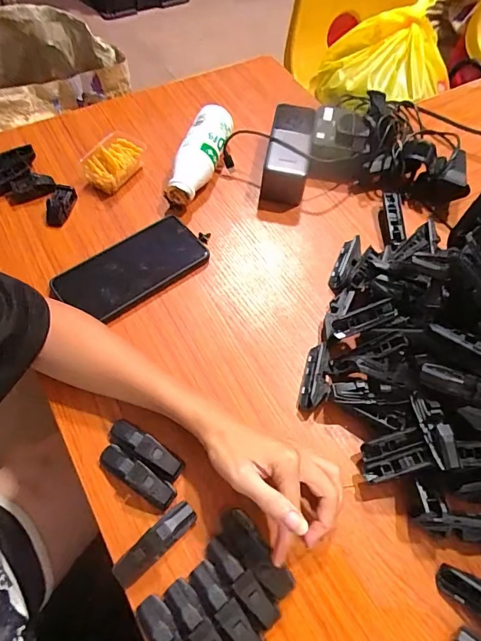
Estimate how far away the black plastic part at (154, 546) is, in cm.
34.3
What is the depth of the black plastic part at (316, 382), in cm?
41.8
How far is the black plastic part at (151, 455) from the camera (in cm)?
37.2
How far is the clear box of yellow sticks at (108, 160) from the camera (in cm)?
53.5
